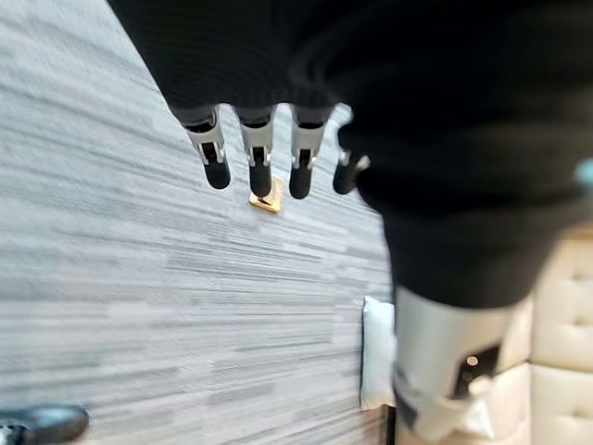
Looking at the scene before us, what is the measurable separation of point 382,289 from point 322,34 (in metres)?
1.11

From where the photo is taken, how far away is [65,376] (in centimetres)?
48.9

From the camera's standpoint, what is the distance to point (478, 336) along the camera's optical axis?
0.215 feet

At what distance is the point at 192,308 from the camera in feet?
2.07

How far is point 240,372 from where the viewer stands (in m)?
0.71

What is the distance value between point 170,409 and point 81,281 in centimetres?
31.8

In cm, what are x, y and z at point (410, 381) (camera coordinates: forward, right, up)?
(8.3, 3.1, -4.0)

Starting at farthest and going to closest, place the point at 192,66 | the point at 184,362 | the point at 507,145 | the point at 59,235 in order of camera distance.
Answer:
the point at 184,362, the point at 59,235, the point at 192,66, the point at 507,145

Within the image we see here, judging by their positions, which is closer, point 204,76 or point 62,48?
point 204,76

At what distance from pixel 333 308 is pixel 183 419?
48.9cm

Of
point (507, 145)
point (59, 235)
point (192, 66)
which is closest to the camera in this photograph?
point (507, 145)

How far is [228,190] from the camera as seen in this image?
26.86 inches

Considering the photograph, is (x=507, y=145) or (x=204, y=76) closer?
(x=507, y=145)

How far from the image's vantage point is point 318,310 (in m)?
0.88

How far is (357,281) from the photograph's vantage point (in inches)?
39.34

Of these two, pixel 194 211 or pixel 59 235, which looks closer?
pixel 59 235

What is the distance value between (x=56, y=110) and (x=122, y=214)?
19.3 cm

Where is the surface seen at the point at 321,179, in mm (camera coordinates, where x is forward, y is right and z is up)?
(878, 59, 180)

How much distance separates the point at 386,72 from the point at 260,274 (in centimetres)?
70.8

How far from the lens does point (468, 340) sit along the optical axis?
0.07 metres

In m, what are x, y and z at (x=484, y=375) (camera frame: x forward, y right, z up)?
(0.069, 0.043, -0.032)

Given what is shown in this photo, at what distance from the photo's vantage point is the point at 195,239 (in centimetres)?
63.4

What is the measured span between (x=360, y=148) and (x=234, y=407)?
783mm
